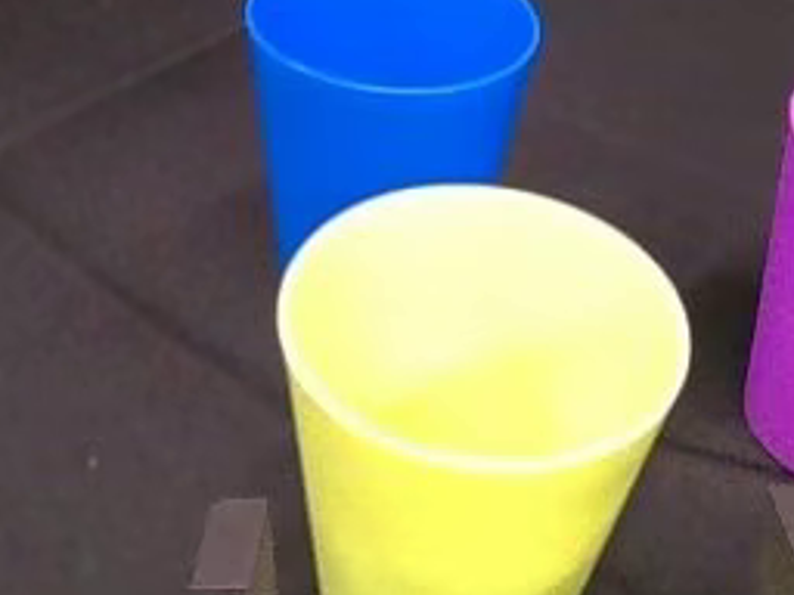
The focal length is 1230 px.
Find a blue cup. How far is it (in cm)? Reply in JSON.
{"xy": [398, 54], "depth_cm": 30.3}
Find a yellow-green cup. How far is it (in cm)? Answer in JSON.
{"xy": [485, 342], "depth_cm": 22.2}
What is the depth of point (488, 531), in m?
0.171
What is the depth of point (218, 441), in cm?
26.6
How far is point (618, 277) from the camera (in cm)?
20.4
